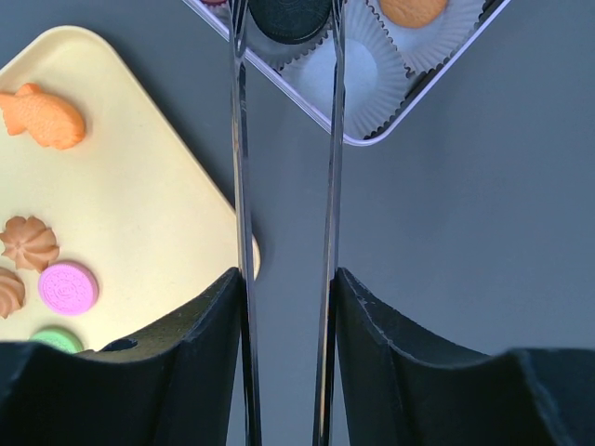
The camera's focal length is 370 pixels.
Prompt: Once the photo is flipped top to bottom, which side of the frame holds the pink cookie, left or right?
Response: left

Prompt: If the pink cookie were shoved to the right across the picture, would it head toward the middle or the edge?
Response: the middle

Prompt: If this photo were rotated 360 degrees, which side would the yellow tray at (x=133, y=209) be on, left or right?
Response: left

